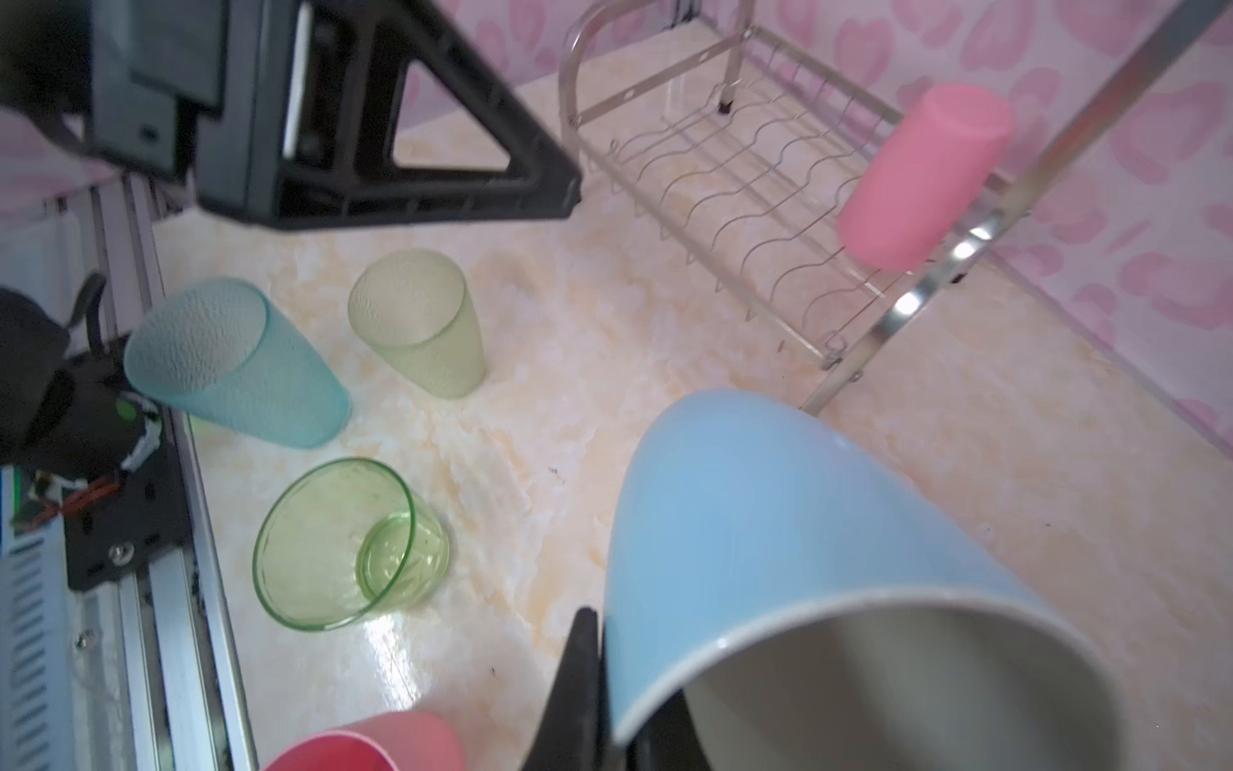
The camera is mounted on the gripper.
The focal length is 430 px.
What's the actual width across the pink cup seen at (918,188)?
roughly 7.2 cm
